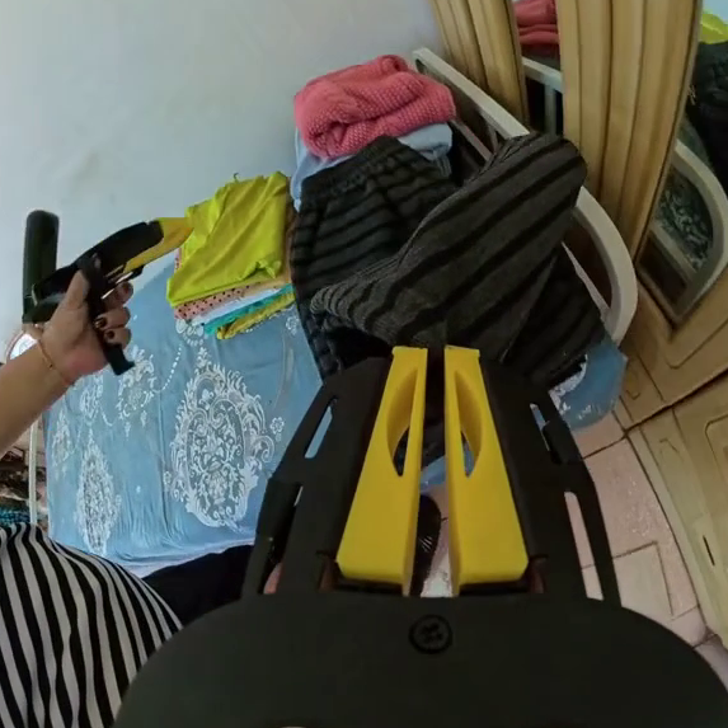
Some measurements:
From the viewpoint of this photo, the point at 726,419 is 0.36 m away.
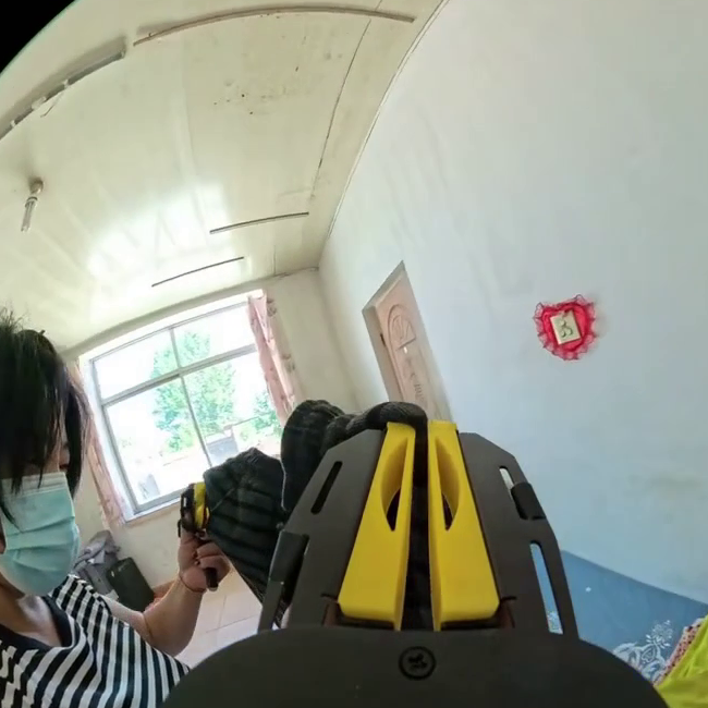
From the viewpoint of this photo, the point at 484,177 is 1.21 m away.
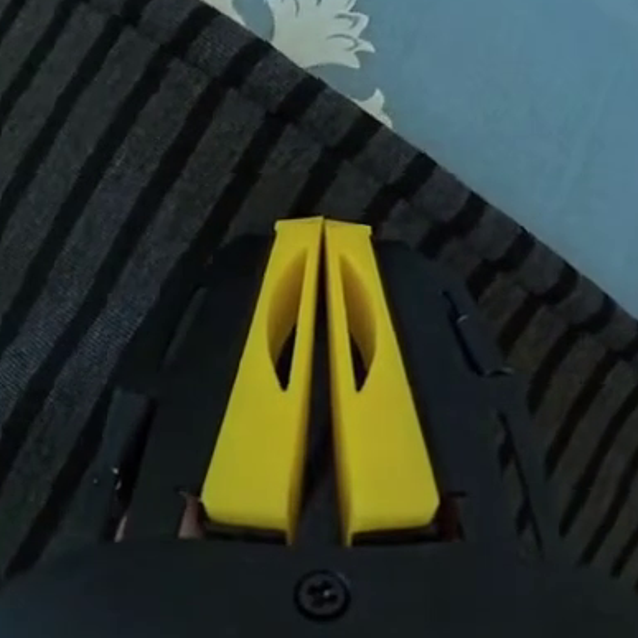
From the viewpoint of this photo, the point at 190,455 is 0.07 m away.
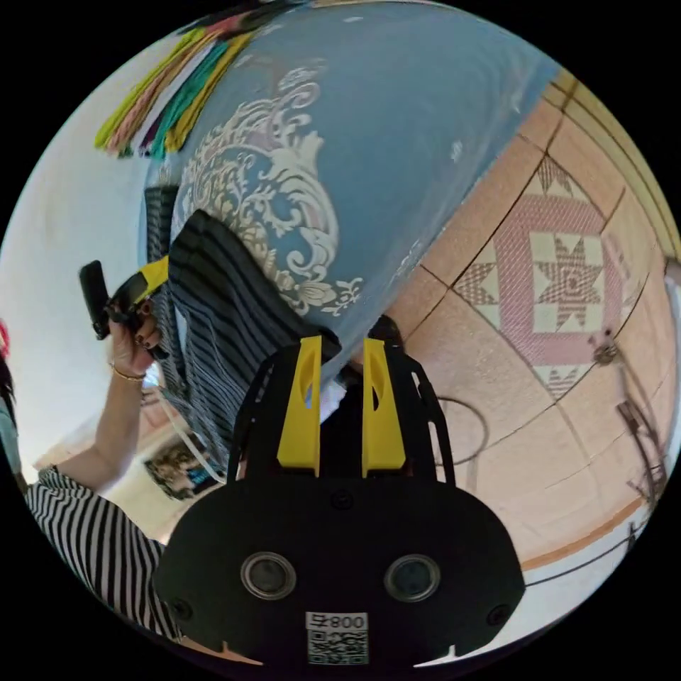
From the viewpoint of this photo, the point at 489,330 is 0.44 m away.
